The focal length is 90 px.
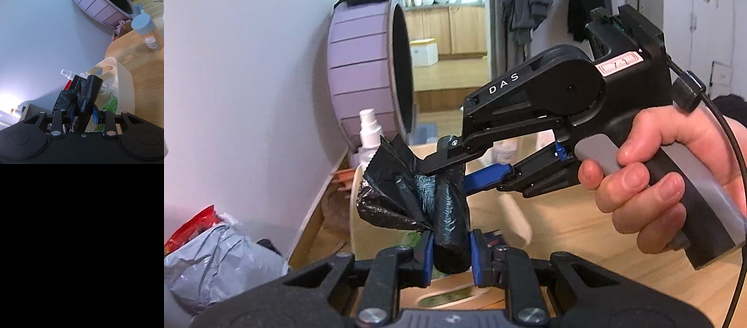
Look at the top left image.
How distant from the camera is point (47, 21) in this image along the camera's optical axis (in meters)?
0.629

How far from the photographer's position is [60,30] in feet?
2.259

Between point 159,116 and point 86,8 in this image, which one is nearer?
point 159,116

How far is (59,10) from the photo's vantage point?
2.214 ft

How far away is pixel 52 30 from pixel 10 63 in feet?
1.346

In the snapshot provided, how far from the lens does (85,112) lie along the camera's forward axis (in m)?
0.116

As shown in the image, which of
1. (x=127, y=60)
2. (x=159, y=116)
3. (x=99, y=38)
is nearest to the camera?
(x=159, y=116)

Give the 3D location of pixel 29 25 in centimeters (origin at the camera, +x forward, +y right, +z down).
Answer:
(56.3, -40.9, -44.8)

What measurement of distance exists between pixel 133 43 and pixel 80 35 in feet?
2.123

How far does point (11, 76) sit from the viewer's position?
1.684 feet

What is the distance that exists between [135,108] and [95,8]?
0.832 m

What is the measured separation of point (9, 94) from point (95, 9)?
945 mm

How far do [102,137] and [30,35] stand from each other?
0.762 metres

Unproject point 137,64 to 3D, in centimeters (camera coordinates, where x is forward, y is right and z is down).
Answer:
(19.1, 13.0, -4.1)

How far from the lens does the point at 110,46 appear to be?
12.56 inches

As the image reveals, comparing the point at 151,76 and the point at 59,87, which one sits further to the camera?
the point at 59,87

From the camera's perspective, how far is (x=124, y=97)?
13.9cm

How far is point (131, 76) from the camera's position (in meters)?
0.191

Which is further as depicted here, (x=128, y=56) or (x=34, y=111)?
(x=34, y=111)

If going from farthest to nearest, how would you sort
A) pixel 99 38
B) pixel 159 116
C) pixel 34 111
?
pixel 99 38
pixel 34 111
pixel 159 116

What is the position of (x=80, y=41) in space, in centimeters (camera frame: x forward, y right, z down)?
(77.5, -0.9, -35.5)

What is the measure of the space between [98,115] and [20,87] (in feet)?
2.047

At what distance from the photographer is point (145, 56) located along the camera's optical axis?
0.577ft
